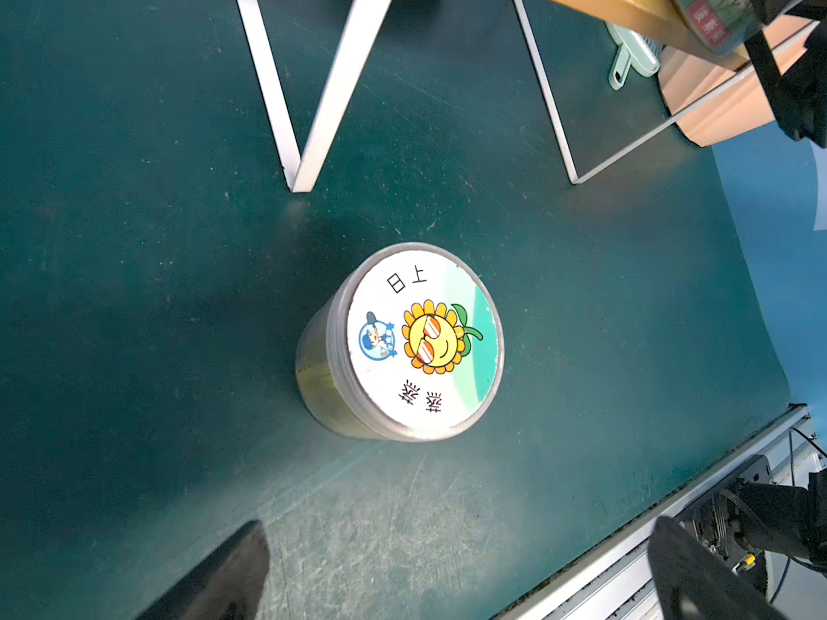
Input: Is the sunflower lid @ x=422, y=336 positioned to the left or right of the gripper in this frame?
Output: Left.
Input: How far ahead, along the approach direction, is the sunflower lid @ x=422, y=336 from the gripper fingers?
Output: Approximately 3 inches.
